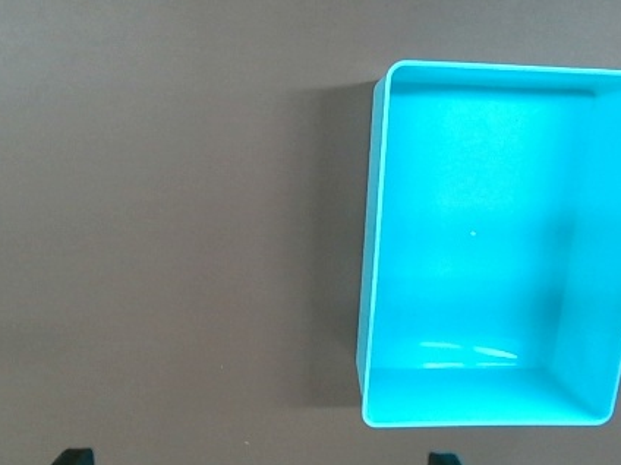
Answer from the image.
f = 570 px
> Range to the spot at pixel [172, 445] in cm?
Estimated at 60.9 centimetres.
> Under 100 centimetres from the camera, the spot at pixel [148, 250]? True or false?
True
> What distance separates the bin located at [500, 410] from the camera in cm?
It's 53.3 centimetres away.
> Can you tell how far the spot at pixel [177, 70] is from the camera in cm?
Looks like 53.0 centimetres.
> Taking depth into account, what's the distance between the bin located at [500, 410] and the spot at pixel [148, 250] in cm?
Looks like 37.5 centimetres.
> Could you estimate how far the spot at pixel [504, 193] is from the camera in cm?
It's about 57.8 centimetres away.
